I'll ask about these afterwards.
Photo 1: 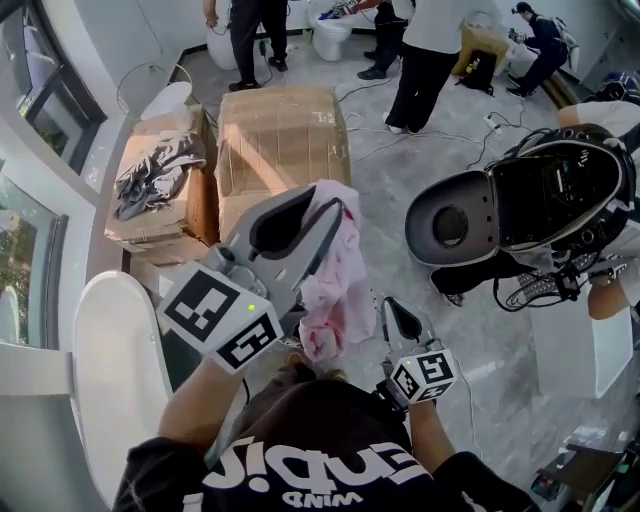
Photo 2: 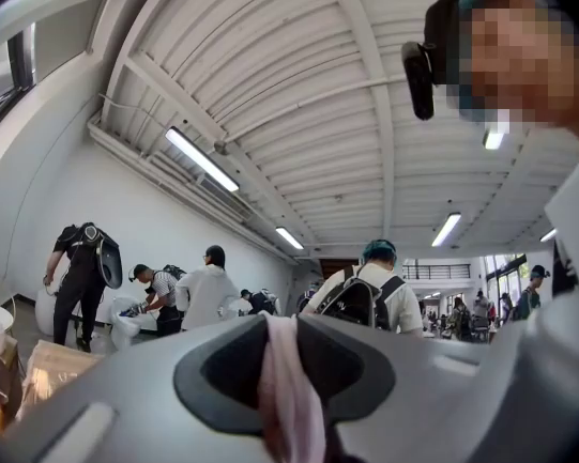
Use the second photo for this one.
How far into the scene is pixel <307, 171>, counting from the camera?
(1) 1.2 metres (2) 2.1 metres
(2)
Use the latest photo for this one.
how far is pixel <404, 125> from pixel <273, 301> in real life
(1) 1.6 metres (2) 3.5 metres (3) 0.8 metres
(2)
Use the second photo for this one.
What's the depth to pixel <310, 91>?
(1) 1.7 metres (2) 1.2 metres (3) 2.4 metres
(2)
